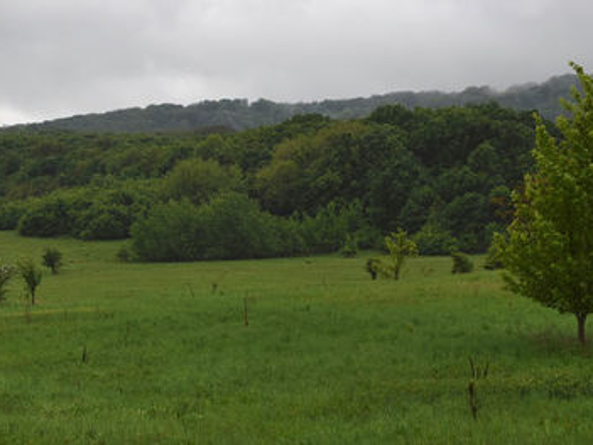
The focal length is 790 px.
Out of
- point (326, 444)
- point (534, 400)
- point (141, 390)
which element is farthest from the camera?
point (141, 390)

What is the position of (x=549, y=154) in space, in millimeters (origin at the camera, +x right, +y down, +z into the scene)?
(7458, -1991, 22561)

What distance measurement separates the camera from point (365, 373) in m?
20.8

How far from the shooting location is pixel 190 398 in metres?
18.7

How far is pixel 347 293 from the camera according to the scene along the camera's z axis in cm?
4128

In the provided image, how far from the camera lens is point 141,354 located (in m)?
25.4

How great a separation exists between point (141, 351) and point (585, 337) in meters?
14.2

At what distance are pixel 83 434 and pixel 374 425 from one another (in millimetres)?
5564

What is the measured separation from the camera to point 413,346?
80.4ft

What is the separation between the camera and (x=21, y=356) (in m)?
25.9

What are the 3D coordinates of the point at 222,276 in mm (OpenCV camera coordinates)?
(-6156, 4575, 67752)

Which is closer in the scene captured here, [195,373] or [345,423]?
[345,423]

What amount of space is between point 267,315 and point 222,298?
7.74 metres

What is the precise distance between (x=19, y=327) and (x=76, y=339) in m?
4.51

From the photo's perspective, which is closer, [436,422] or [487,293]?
[436,422]

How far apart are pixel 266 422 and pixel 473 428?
13.8 ft

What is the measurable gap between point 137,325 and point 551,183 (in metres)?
17.2

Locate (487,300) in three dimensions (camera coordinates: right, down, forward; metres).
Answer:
(8.88, 3.60, 35.86)

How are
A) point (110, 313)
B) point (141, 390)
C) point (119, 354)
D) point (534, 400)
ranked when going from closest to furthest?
point (534, 400) < point (141, 390) < point (119, 354) < point (110, 313)

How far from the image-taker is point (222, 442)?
14379 mm

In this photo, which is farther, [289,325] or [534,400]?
[289,325]

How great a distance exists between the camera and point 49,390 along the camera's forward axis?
20.2m

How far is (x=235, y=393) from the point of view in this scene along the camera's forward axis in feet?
62.7
